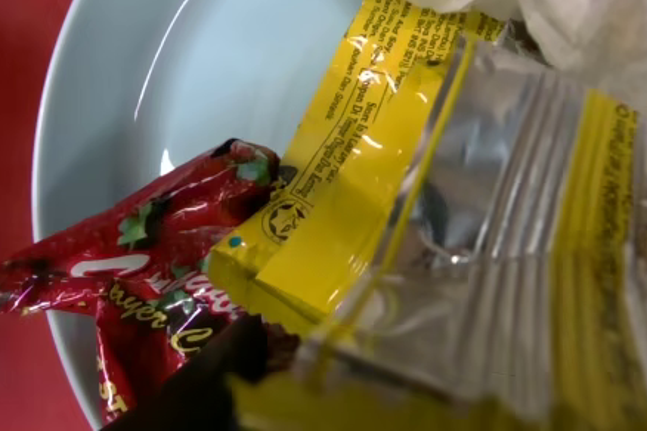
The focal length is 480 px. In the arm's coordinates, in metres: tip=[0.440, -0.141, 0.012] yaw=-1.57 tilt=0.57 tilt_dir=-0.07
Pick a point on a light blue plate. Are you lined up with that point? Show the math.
Light blue plate: pixel (211, 12)
Spot straight below the gripper: (367, 323)
Error right in the picture ~ -0.037 m
Error up in the picture ~ 0.070 m
Picture right, in the arm's axes = (cos(yaw), sin(yaw)) = (cos(-1.57), sin(-1.57)) = (0.001, -1.000)
Picture up, in the arm's axes = (-sin(yaw), cos(yaw)) = (1.000, 0.001)
Move = error right * picture right + error up * picture up = -0.037 * (0.001, -1.000) + 0.070 * (1.000, 0.001) = (0.070, 0.037) m
Goal = tip + move = (0.440, -0.141) + (0.070, 0.037) = (0.510, -0.104) m
Length of the move = sqrt(0.070**2 + 0.037**2) = 0.079 m
Lined up (within 0.02 m)? 0.079 >= 0.02, so no
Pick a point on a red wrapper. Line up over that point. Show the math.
Red wrapper: pixel (115, 270)
Spot straight below the gripper: (367, 323)
Error right in the picture ~ -0.045 m
Error up in the picture ~ 0.014 m
Picture right, in the arm's axes = (cos(yaw), sin(yaw)) = (cos(-1.57), sin(-1.57)) = (0.001, -1.000)
Picture up, in the arm's axes = (-sin(yaw), cos(yaw)) = (1.000, 0.001)
Move = error right * picture right + error up * picture up = -0.045 * (0.001, -1.000) + 0.014 * (1.000, 0.001) = (0.014, 0.045) m
Goal = tip + move = (0.440, -0.141) + (0.014, 0.045) = (0.454, -0.096) m
Length of the move = sqrt(0.014**2 + 0.045**2) = 0.047 m
Lined up before moving (within 0.02 m)? 0.047 >= 0.02, so no
